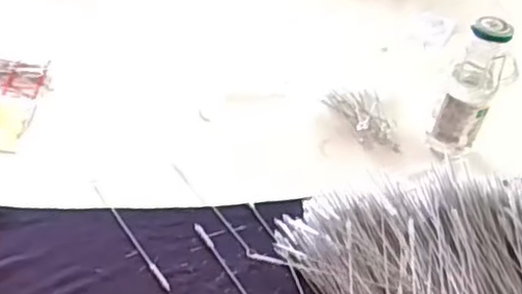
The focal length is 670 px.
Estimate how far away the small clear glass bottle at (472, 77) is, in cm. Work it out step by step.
Opposite edges: (506, 20), (448, 156)
True size ~ 17.1 cm
Apparent size = sqrt((506 - 448)**2 + (156 - 20)**2) = 148 px
Depth = focal length * true size / apparent size = 670 * 17.1 / 148 = 77.4 cm
